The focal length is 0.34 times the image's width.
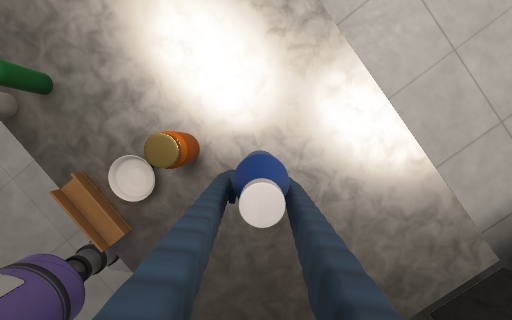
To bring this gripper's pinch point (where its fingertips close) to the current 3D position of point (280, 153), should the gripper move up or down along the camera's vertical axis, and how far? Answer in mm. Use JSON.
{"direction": "up", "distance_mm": 64}

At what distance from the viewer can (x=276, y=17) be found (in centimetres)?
49.7

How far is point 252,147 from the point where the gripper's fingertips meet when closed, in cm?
24.6

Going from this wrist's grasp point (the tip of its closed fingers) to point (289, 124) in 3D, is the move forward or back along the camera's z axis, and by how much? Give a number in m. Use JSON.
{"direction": "forward", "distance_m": 0.224}

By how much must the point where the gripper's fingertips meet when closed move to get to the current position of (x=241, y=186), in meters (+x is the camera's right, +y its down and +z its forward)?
(-0.017, -0.020, -0.120)

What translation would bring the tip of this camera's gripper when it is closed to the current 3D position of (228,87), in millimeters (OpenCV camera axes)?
(-79, -245, 217)

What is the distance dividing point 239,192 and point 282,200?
65 mm

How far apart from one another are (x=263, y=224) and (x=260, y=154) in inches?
3.70

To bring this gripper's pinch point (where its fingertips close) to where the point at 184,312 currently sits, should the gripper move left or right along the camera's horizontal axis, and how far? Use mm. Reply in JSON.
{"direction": "left", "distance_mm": 32}

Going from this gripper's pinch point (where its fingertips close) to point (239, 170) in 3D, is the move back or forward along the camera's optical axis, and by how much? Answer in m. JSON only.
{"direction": "back", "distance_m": 0.098}

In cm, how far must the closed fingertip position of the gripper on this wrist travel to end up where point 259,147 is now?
24.5

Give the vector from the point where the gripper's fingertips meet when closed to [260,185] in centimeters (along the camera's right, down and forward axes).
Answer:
(0.0, -2.8, -16.7)

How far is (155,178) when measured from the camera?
545 mm

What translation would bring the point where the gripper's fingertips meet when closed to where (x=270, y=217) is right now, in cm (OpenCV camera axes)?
(0.7, -0.5, -16.5)

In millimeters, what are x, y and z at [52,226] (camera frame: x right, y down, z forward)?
(-1531, 500, 1413)

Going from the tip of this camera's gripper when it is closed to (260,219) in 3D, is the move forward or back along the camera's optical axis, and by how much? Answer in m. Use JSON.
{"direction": "back", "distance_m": 0.165}

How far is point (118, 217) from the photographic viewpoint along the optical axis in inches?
21.38

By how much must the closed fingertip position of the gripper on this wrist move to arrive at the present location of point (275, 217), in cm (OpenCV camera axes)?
(1.1, -0.5, -16.5)

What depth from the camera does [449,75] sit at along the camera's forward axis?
1261mm
